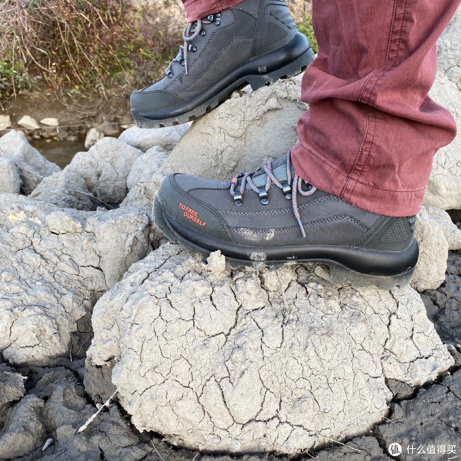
1. the depth at the black rubber outsole at (x=332, y=265), in mm?
720
2. Kindly provide the distance between the gray rock at (x=255, y=354) and the black rubber outsole at (x=332, y=265). I need it in mm.
136
3. Between point (x=189, y=153) and the high-top hiking boot at (x=286, y=226), which is nearer the lens?
high-top hiking boot at (x=286, y=226)
4. If I'm looking through this camera, how far away is the boot heel at (x=366, y=278), in mm?
722
5. Would you say the gray rock at (x=255, y=354) sits under 1300 millimeters away from the camera?
yes
6. Tell me how far it is between the pant cuff at (x=354, y=187) and the boot heel at (x=366, y=278). I need it in mm.
117
7. Which one is closer up, point (x=35, y=380) or point (x=401, y=145)?
point (x=401, y=145)
